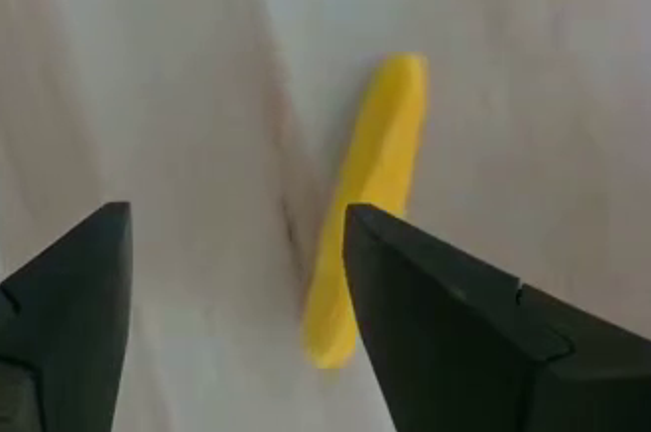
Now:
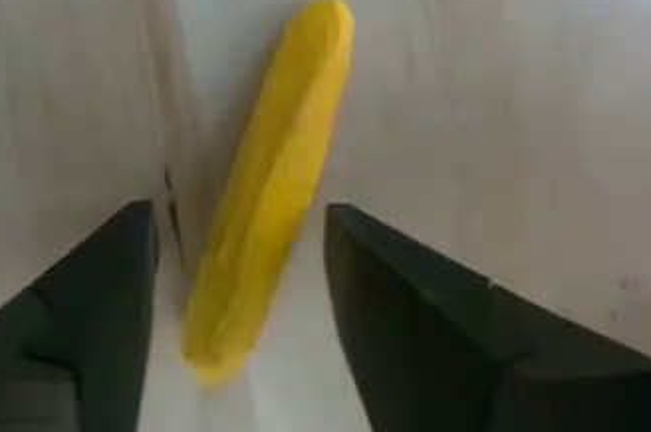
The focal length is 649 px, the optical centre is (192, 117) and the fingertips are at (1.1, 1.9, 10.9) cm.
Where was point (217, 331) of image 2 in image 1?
[327, 324]
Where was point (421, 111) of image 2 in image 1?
[503, 142]
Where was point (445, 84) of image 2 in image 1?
[520, 116]
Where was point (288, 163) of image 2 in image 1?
[376, 186]
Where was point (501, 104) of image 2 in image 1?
[577, 130]
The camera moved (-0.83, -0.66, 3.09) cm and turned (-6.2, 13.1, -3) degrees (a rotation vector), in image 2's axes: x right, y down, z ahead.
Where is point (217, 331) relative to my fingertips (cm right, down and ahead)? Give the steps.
Same point in image 1: (327, 324)
Lens distortion: small
Without the rotation = (327, 324) rotated by (6.2, -13.1, 3) degrees = (166, 248)
Parallax in y = 248 - 331 = -83 px
Pixels from centre = 248 - 117 = 131 px
Depth = (focal length × move down - pixels from centre × move ahead) / parallax = (649 × (-0.66) - 131 × 3.09) / (-83) = (-428.34 - 404.79) / (-83) = -833.13 / (-83) = 10.0 cm
Right of the camera = (x - centre x) × depth / focal length = (217 - 192) × 10.0 / 649 = 0.4 cm
Down from the camera = (y - centre y) × depth / focal length = (331 - 117) × 10.0 / 649 = 3.3 cm
Offset = (right, down, depth) - fingertips = (0.4, 3.3, 10.0) - (1.1, 1.9, 10.9) = (-0.7, 1.4, -0.9) cm
Between the fingers? maybe
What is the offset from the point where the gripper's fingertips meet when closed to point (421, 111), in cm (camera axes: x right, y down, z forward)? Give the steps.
Same point in image 1: (503, 142)
Lens distortion: small
Without the rotation = (503, 142) rotated by (6.2, -13.1, 3) degrees = (336, 84)
Parallax in x = 336 - 421 = -85 px
Pixels from centre = 336 - 192 = 144 px
Depth = (focal length × move right - pixels from centre × move ahead) / parallax = (649 × (-0.83) - 144 × 3.09) / (-85) = (-538.67 - 444.96) / (-85) = -983.63 / (-85) = 11.6 cm
Right of the camera = (x - centre x) × depth / focal length = (421 - 192) × 11.6 / 649 = 4.1 cm
Down from the camera = (y - centre y) × depth / focal length = (111 - 117) × 11.6 / 649 = -0.1 cm
Offset = (right, down, depth) - fingertips = (4.1, -0.1, 11.6) - (1.1, 1.9, 10.9) = (3.0, -2.0, 0.7) cm
Between the fingers? maybe
